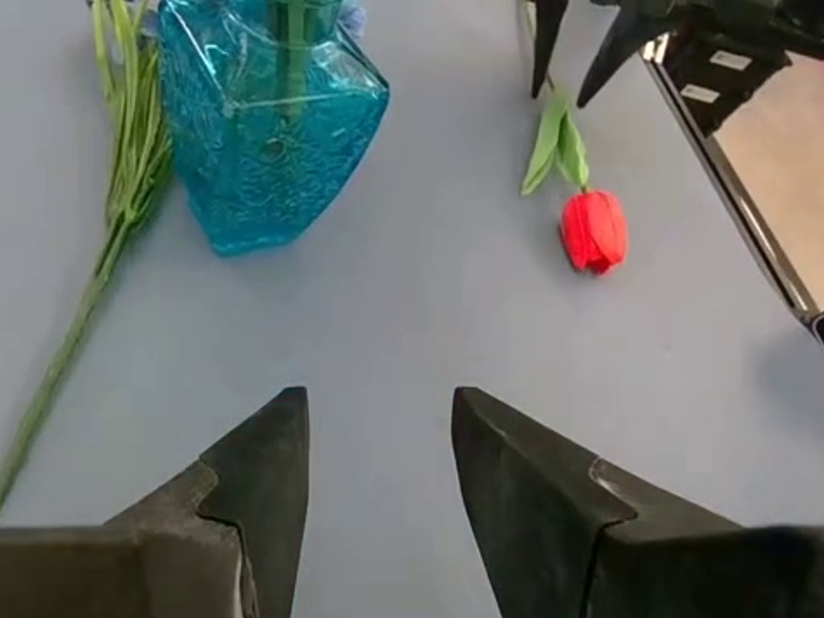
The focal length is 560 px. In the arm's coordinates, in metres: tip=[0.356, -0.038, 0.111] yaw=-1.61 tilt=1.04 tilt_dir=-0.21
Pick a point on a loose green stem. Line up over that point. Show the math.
Loose green stem: at (91, 295)
Spot straight below the gripper: (273, 565)
Error right in the picture ≈ -0.083 m
Error up in the picture ≈ 0.094 m
Picture right, in the arm's axes = (cos(yaw), sin(yaw)) = (cos(-1.61), sin(-1.61)) = (-0.039, -0.999)
Picture up, in the arm's axes = (-sin(yaw), cos(yaw)) = (0.999, -0.039)
Move = error right * picture right + error up * picture up = -0.083 * (-0.039, -0.999) + 0.094 * (0.999, -0.039) = (0.097, 0.079) m
New position = tip + move = (0.356, -0.038) + (0.097, 0.079) = (0.453, 0.041) m
Distance to move = sqrt(0.097^2 + 0.079^2) = 0.125 m
Already lined up (within 0.02 m)? 0.125 >= 0.02, so no
